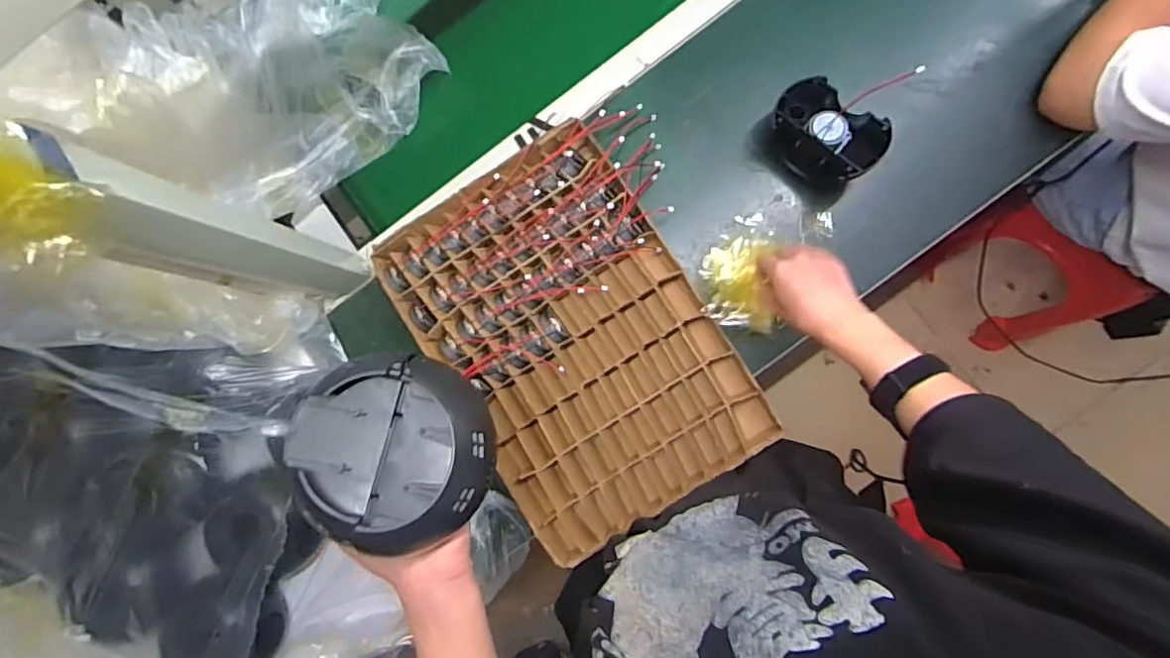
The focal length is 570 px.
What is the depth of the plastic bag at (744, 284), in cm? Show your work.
Edge pixels: (797, 197), (718, 324)
True size ≈ 17.9 cm
Size in the image = √((797 − 718)² + (324 − 197)²) = 150 px
Depth = focal length × true size / size in the image = 570 × 17.9 / 150 = 68.0 cm
